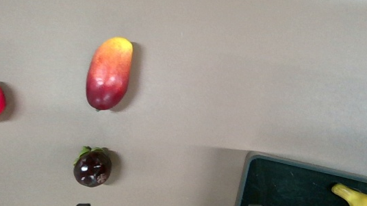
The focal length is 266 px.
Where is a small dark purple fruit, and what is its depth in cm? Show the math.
Pixel: (92, 166)
Endpoints: (74, 167), (111, 167)
Size in the image = 111 − 74 = 37 px
Physical size ≈ 5.8 cm
Depth = focal length × physical size / size in the image = 266 × 5.8 / 37 = 41.7 cm
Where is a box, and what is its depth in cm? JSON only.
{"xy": [300, 204], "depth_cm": 42.2}
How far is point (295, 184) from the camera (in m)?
0.422
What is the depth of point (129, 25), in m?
0.454
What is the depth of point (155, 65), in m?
0.450
